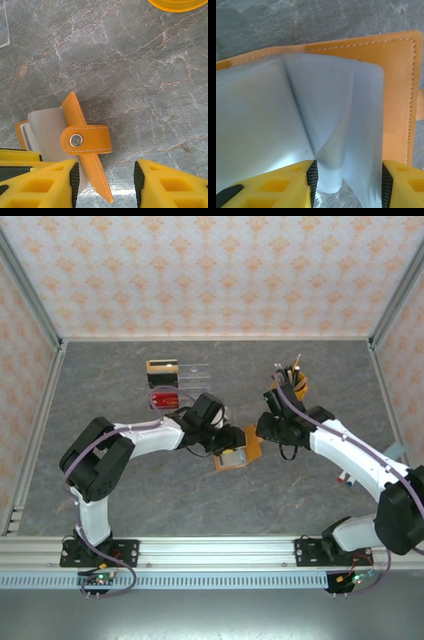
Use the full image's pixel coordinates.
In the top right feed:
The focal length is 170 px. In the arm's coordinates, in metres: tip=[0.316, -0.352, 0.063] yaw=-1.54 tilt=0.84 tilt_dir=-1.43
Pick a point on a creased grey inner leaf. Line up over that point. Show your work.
Creased grey inner leaf: pixel (318, 109)
Where the gripper would land: (305, 140)
Gap right in the picture ≈ 0.004 m
Gap up in the picture ≈ 0.026 m
Picture right, in the arm's axes = (cos(yaw), sin(yaw)) = (cos(-1.54), sin(-1.54)) = (0.031, -1.000)
Picture up, in the arm's axes = (-sin(yaw), cos(yaw)) = (1.000, 0.031)
Move = gap right × picture right + gap up × picture up = 0.004 × (0.031, -1.000) + 0.026 × (1.000, 0.031) = (0.026, -0.003) m
New position = tip + move = (0.316, -0.352) + (0.026, -0.003) = (0.342, -0.355) m
Distance to move = √(0.026² + (-0.003)²) = 0.026 m
Lined up already (within 0.02 m)? 0.026 ≥ 0.02, so no
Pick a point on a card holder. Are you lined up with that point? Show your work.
Card holder: pixel (400, 86)
Where the gripper would land: (305, 140)
Gap right in the picture ≈ 0.033 m
Gap up in the picture ≈ 0.040 m
Picture right, in the arm's axes = (cos(yaw), sin(yaw)) = (cos(-1.54), sin(-1.54)) = (0.031, -1.000)
Picture up, in the arm's axes = (-sin(yaw), cos(yaw)) = (1.000, 0.031)
Move = gap right × picture right + gap up × picture up = 0.033 × (0.031, -1.000) + 0.040 × (1.000, 0.031) = (0.041, -0.032) m
New position = tip + move = (0.316, -0.352) + (0.041, -0.032) = (0.357, -0.384) m
Distance to move = √(0.041² + (-0.032)²) = 0.052 m
Lined up (within 0.02 m)? 0.052 ≥ 0.02, so no
